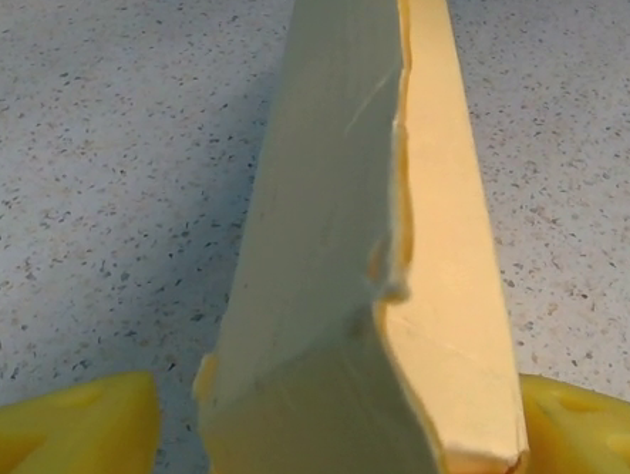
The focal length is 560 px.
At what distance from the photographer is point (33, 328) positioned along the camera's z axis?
0.198m

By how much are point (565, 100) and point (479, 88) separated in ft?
0.148

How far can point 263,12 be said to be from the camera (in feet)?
1.146

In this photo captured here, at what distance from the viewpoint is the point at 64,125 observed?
272 millimetres

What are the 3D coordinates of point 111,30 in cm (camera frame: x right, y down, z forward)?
(-12.5, -12.7, 33.2)

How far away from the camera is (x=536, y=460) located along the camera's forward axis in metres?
0.079

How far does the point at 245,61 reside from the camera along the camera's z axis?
0.310 meters

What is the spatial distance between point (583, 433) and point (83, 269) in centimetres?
19.0

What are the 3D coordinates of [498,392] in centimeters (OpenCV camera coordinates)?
(2.7, 2.3, 8.2)

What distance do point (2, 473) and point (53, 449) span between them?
14mm

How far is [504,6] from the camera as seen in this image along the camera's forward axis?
0.359 m

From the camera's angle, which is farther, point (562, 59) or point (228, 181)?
point (562, 59)

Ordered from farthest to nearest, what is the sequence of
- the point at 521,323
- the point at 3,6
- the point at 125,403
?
1. the point at 3,6
2. the point at 521,323
3. the point at 125,403

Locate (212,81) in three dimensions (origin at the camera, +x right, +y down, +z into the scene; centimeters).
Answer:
(-5.6, -8.5, 29.7)

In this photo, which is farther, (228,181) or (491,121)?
(491,121)

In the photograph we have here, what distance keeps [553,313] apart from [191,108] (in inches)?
7.65

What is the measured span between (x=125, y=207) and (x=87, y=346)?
0.217ft

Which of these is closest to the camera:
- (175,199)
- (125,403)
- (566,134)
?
(125,403)

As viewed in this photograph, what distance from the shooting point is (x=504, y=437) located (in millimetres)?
80

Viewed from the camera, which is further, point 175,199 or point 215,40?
point 215,40

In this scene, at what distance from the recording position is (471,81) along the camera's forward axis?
0.982ft

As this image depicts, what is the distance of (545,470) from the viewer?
0.077 m

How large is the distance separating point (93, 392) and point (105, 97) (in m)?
0.238
